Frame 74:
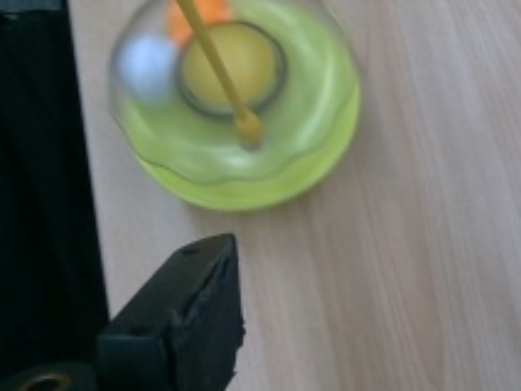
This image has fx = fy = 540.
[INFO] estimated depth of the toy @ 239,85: 184 mm
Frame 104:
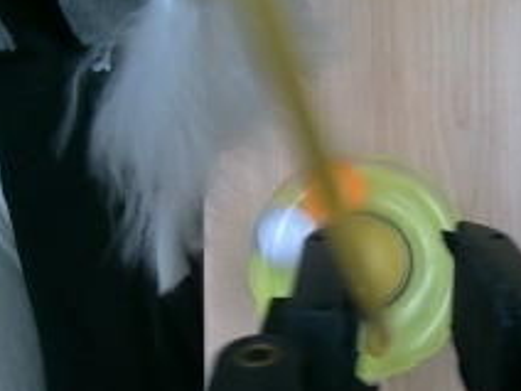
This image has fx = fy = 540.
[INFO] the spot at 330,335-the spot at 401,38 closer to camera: the spot at 330,335
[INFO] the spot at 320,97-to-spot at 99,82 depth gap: 73 mm
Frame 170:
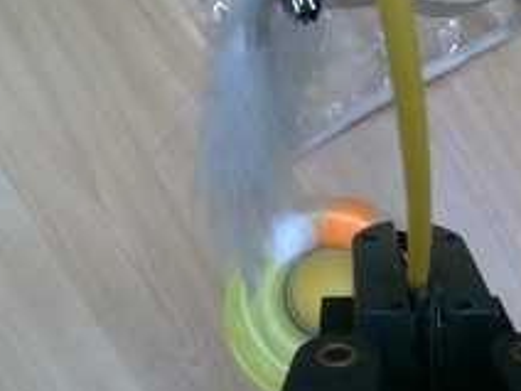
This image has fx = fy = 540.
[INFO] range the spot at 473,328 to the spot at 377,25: 340 mm
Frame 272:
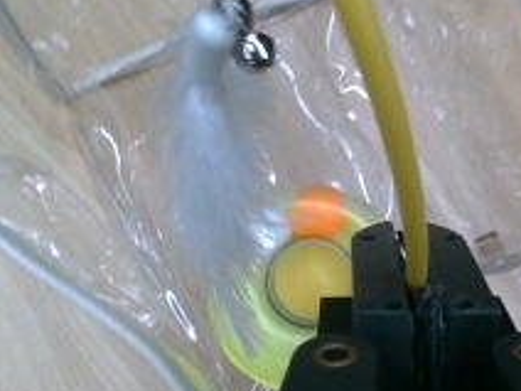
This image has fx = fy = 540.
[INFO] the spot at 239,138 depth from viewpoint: 371 mm
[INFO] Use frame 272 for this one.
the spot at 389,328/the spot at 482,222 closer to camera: the spot at 389,328
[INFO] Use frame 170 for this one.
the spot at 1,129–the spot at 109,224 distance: 89 mm
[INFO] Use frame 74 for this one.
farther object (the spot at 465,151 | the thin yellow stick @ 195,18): the spot at 465,151
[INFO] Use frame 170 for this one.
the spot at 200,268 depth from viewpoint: 353 mm
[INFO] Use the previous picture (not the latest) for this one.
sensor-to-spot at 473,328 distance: 76 mm
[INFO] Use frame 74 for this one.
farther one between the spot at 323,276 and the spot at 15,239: the spot at 15,239
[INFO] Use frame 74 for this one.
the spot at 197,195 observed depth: 198 mm
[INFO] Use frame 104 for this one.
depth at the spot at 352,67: 268 mm
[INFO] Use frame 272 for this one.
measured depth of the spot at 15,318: 341 mm
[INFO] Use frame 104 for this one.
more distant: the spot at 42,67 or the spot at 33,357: the spot at 42,67
